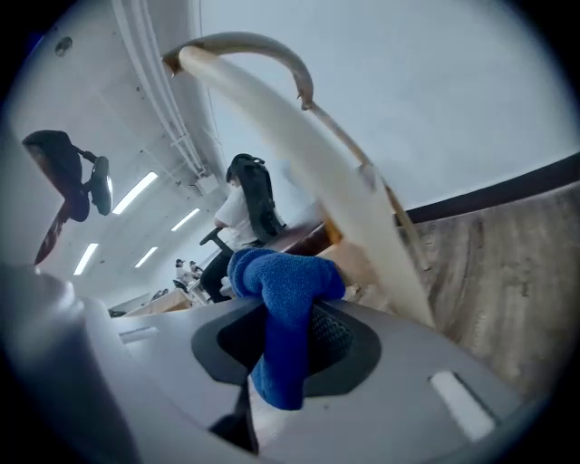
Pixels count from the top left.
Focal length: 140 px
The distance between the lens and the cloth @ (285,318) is 0.080 m.
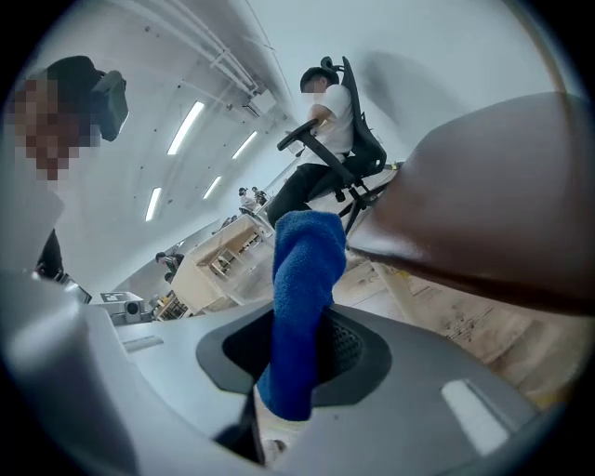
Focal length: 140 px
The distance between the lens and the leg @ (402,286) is 0.167 m.
